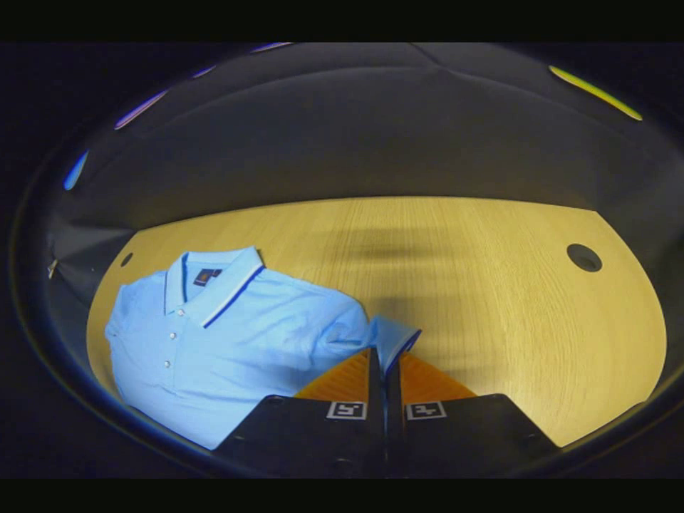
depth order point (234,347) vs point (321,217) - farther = Point (321,217).
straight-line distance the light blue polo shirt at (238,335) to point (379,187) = 29 centimeters.
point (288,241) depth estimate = 30 centimeters.
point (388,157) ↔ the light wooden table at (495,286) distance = 22 centimeters.
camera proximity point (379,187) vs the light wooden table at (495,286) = The light wooden table at (495,286).
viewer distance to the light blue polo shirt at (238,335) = 20 centimeters.
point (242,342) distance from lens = 19 centimeters.
